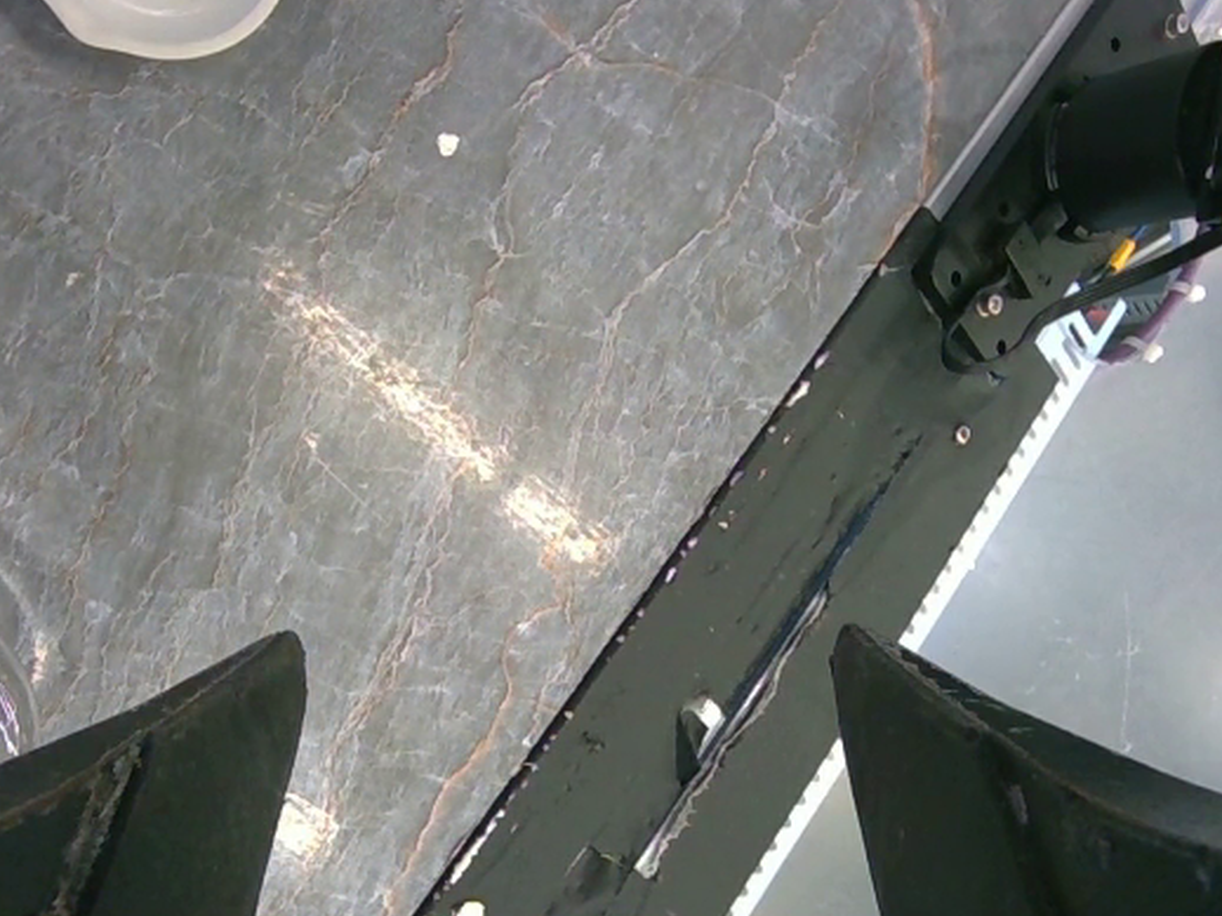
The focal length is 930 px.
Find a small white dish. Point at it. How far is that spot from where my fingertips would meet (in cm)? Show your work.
Where the fingertips would meet: pixel (568, 651), depth ≈ 14.9 cm
Small white dish: pixel (149, 12), depth ≈ 22.2 cm
Ahead = object depth - fingertip depth = 22.2 - 14.9 = 7.3 cm
Right of the fingertips ≈ -10.3 cm
Down from the fingertips ≈ -14.6 cm
Straight-line distance = √(ahead² + right² + down²) = √(7.3² + (-10.3)² + (-14.6)²) = 19.3 cm
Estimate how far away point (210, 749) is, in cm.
11.1
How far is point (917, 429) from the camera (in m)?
0.38
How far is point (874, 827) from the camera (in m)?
0.13
